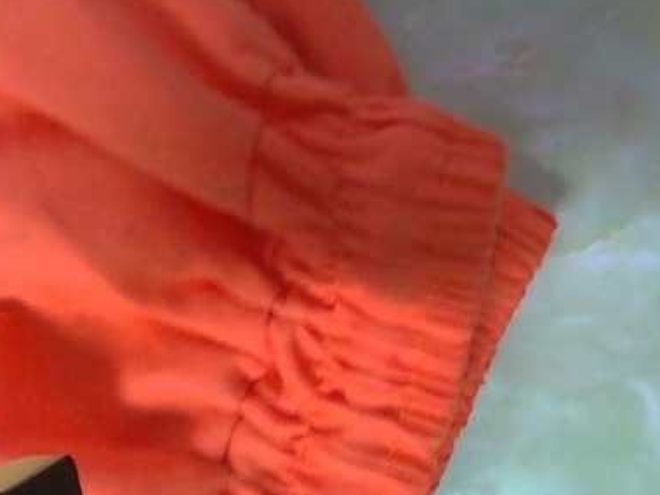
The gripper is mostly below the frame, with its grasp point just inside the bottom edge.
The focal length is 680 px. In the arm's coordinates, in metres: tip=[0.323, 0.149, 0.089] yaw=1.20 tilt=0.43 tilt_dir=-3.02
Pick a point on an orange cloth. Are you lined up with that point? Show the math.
Orange cloth: pixel (148, 228)
Going straight down, the gripper lands at: (428, 393)
Error right in the image ~ -0.051 m
Error up in the image ~ 0.033 m
Image right, in the arm's axes = (cos(yaw), sin(yaw)) = (cos(1.20), sin(1.20)) = (0.362, 0.932)
Image up, in the arm's axes = (-sin(yaw), cos(yaw)) = (-0.932, 0.362)
Move = error right * image right + error up * image up = -0.051 * (0.362, 0.932) + 0.033 * (-0.932, 0.362) = (-0.049, -0.036) m
Target = tip + move = (0.323, 0.149) + (-0.049, -0.036) = (0.274, 0.113) m
Length of the move = sqrt((-0.049)**2 + (-0.036)**2) = 0.061 m
Lined up (within 0.02 m)? 0.061 >= 0.02, so no
